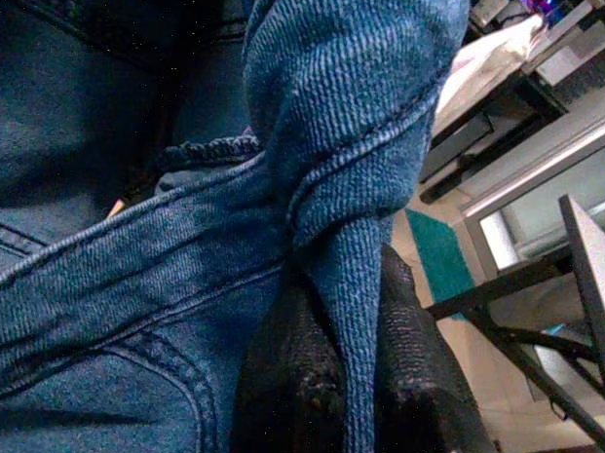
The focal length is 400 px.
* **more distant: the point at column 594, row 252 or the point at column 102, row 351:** the point at column 594, row 252
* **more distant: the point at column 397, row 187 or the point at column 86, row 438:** the point at column 86, row 438
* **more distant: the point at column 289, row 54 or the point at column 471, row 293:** the point at column 471, row 293
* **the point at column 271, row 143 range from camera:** 74 millimeters
